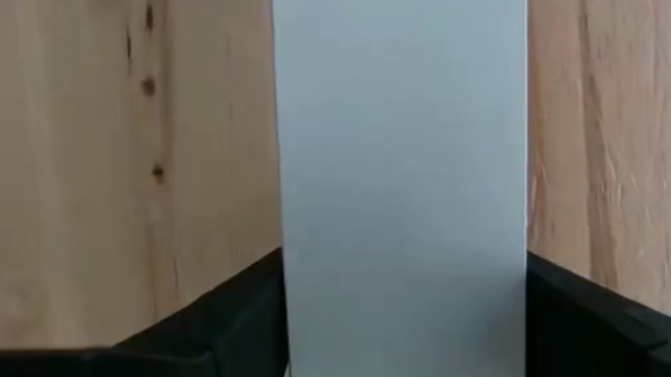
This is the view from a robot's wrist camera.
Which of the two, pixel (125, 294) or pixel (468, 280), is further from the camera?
pixel (125, 294)

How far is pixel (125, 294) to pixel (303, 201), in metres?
~0.092m

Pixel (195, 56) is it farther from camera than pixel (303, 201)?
yes

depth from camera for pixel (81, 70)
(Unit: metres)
~0.139m

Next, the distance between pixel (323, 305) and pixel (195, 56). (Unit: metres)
~0.092m

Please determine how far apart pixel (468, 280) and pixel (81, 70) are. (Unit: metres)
~0.132m

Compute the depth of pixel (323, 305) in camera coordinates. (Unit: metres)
~0.084m

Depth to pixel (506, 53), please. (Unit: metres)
~0.076m

